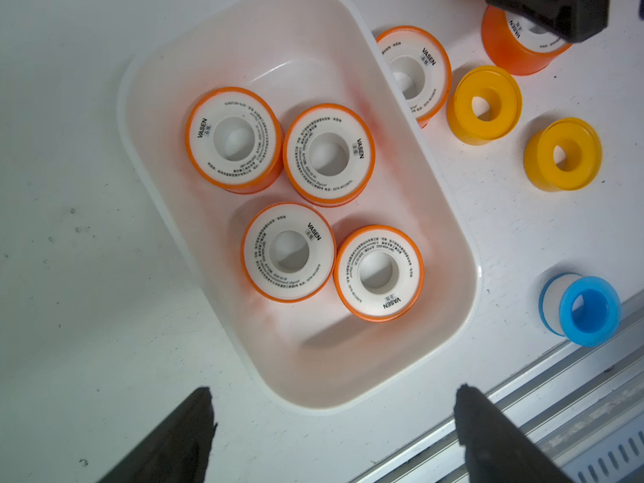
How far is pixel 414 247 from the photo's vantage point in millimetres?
216

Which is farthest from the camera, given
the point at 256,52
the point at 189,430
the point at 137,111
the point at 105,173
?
the point at 105,173

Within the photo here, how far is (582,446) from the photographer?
24.4cm

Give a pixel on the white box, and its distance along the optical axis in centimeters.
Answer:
(276, 52), 22.9 centimeters

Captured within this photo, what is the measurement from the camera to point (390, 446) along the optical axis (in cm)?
25.0

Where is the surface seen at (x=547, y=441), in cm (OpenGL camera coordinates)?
(20.4, -16.9, -24.5)

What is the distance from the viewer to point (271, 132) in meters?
0.22

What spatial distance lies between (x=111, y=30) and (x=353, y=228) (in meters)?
0.25

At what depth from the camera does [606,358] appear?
0.24 metres

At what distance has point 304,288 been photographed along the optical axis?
0.22m

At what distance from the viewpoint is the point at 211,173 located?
0.22 m

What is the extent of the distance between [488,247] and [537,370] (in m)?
0.12

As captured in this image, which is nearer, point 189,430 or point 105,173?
point 189,430

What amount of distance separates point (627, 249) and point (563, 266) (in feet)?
0.20

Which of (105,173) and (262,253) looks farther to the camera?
(105,173)

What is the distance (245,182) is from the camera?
0.22 metres

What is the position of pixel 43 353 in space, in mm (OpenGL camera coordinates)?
(-225, -85, -254)

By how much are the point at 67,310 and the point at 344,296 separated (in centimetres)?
22.7
